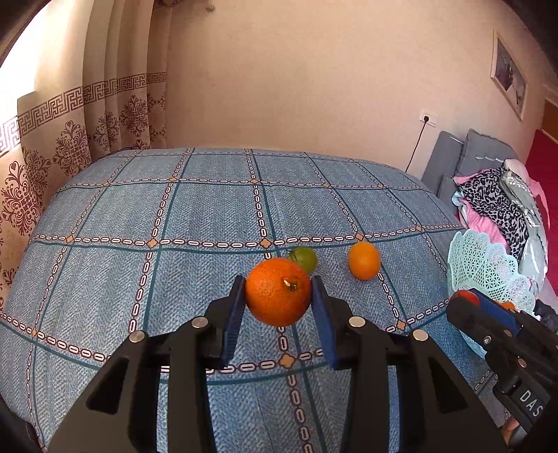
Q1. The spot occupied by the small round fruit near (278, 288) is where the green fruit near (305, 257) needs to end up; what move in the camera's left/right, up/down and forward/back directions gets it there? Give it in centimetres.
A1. left by 2.7, down by 0.2 and back by 10.0

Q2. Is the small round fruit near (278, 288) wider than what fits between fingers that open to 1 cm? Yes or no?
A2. yes

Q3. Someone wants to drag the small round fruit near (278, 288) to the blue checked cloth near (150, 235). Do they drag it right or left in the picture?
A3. left

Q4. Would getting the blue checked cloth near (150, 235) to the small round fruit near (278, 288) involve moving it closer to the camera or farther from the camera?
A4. closer

